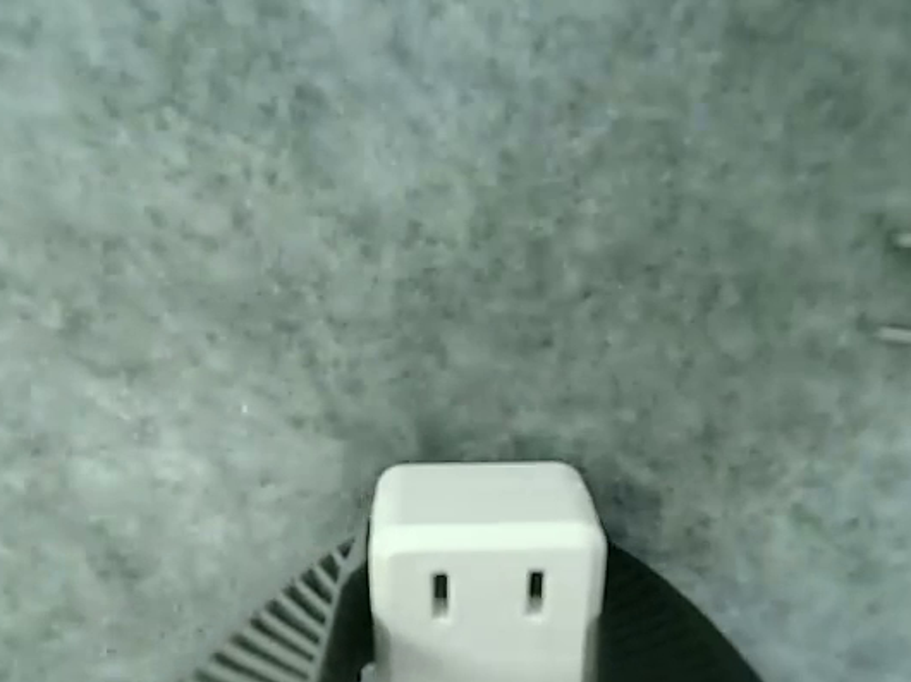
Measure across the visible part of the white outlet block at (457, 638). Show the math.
Real size ~ 2.8 cm
Edge pixels: (378, 640), (594, 637)
Apparent size = sqrt((594 - 378)**2 + (640 - 637)**2) = 216 px
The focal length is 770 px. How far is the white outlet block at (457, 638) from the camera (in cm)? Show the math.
Depth = focal length * real size / apparent size = 770 * 2.8 / 216 = 10.0 cm
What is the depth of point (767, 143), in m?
0.099
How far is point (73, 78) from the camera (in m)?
0.093
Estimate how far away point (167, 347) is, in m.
0.107
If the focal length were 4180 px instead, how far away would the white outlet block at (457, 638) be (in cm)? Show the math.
Depth = focal length * real size / apparent size = 4180 * 2.8 / 216 = 54.2 cm
